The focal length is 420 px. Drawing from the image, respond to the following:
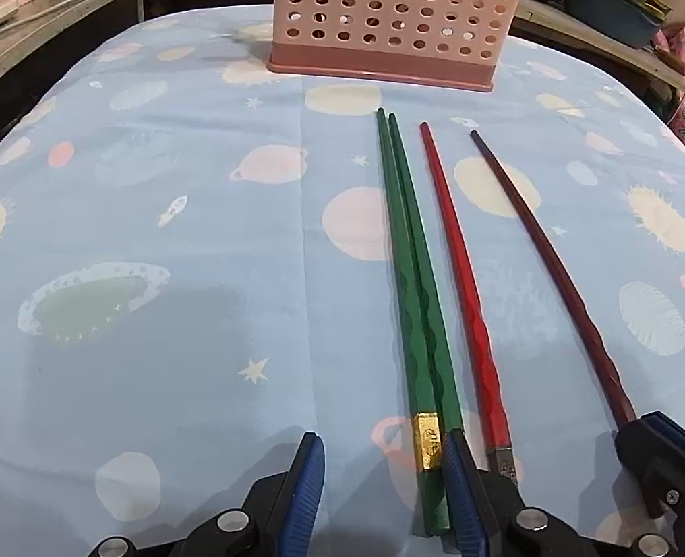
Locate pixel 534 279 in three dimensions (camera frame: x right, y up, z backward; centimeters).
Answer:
(8.9, 0.1, -17.9)

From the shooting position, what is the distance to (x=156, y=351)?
0.465 feet

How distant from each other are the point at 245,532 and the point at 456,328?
0.113 metres

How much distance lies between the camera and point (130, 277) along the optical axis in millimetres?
162

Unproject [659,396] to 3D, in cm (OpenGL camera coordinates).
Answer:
(14.5, -5.0, -14.3)

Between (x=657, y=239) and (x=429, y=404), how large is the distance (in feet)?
0.684

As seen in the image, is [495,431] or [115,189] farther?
[115,189]

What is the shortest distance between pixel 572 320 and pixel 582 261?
1.74 inches

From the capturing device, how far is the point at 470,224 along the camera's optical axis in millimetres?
197

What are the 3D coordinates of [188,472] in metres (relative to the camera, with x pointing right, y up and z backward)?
(-0.051, -0.060, -0.116)

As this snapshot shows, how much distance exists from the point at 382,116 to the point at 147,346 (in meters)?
0.194

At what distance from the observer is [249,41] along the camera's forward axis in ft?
1.128

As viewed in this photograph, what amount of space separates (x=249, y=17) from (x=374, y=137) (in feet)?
0.991

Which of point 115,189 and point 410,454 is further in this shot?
point 115,189

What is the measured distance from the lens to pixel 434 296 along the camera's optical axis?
0.532ft

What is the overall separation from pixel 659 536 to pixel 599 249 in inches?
7.07

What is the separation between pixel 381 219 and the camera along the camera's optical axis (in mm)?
193

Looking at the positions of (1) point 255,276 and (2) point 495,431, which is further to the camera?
(1) point 255,276

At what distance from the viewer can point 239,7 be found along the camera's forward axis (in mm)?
443

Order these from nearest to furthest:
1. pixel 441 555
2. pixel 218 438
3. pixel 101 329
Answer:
pixel 441 555, pixel 218 438, pixel 101 329

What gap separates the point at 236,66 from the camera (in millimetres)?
300

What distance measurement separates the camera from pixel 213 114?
0.805ft

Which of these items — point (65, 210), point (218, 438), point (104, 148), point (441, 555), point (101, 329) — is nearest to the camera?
point (441, 555)
